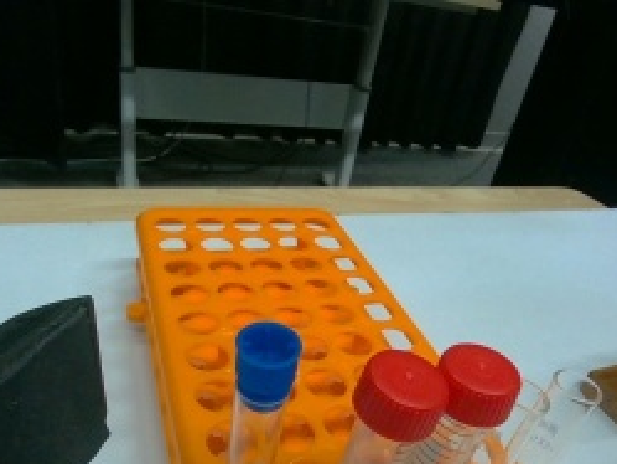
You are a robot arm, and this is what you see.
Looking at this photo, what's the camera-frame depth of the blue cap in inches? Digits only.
5.4
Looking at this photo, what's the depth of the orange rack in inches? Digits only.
11.4
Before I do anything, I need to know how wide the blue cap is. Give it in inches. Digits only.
0.6
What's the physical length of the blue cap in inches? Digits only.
0.9
